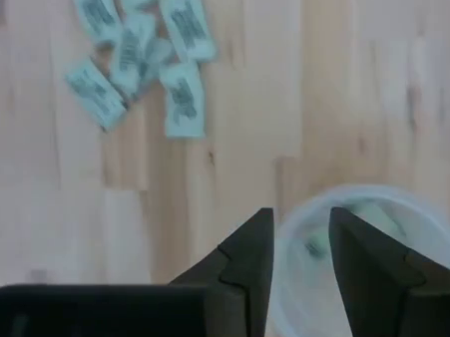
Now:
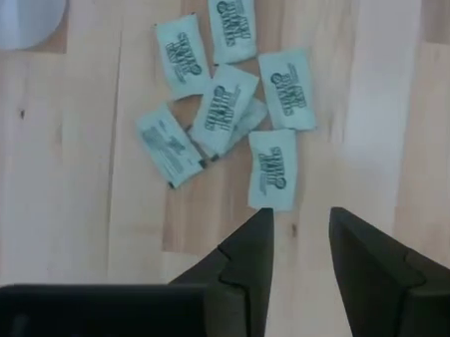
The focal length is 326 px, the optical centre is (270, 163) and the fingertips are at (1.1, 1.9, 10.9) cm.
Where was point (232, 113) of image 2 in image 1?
[138, 51]
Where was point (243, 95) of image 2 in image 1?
[146, 34]
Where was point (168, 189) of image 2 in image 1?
[101, 133]
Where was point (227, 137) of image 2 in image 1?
[137, 73]
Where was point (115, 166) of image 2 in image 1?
[56, 117]
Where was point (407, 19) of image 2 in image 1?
out of view
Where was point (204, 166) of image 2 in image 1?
[126, 106]
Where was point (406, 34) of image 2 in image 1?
out of view
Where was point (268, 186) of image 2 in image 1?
[181, 117]
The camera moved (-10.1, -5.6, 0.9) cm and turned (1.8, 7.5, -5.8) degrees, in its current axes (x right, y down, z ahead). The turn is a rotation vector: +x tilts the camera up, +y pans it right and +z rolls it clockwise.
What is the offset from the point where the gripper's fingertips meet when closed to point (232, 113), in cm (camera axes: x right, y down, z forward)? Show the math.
Same point in image 1: (138, 51)
Lens distortion: small
With the camera's turn undone = (138, 51) rotated by (-1.8, -7.5, 5.8) degrees = (100, 40)
Parallax in x = 100 - 232 = -132 px
Pixels from centre = 100 - 270 = -170 px
Depth = (focal length * move right - pixels from centre * move ahead) / parallax = (326 * (-10.1) - (-170) * 0.9) / (-132) = (-3292.6 - (-153)) / (-132) = -3139.6 / (-132) = 23.8 cm
Right of the camera = (x - centre x) * depth / focal length = (232 - 270) * 23.8 / 326 = -2.8 cm
Down from the camera = (y - centre y) * depth / focal length = (113 - 163) * 23.8 / 326 = -3.7 cm
From the fingertips = (right, down, depth) - fingertips = (-2.8, -3.7, 23.8) - (1.1, 1.9, 10.9) = (-3.9, -5.6, 12.9) cm
Would closing now pinch that exact spot? no
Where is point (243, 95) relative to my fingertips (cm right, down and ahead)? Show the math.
Same point in image 1: (146, 34)
Lens distortion: small
With the camera's turn undone = (146, 34) rotated by (-1.8, -7.5, 5.8) degrees = (111, 24)
Parallax in x = 111 - 243 = -132 px
Pixels from centre = 111 - 270 = -159 px
Depth = (focal length * move right - pixels from centre * move ahead) / parallax = (326 * (-10.1) - (-159) * 0.9) / (-132) = (-3292.6 - (-143.1)) / (-132) = -3149.5 / (-132) = 23.9 cm
Right of the camera = (x - centre x) * depth / focal length = (243 - 270) * 23.9 / 326 = -2.0 cm
Down from the camera = (y - centre y) * depth / focal length = (95 - 163) * 23.9 / 326 = -5.0 cm
From the fingertips = (right, down, depth) - fingertips = (-2.0, -5.0, 23.9) - (1.1, 1.9, 10.9) = (-3.1, -6.9, 13.0) cm
Would closing now pinch that exact spot? no
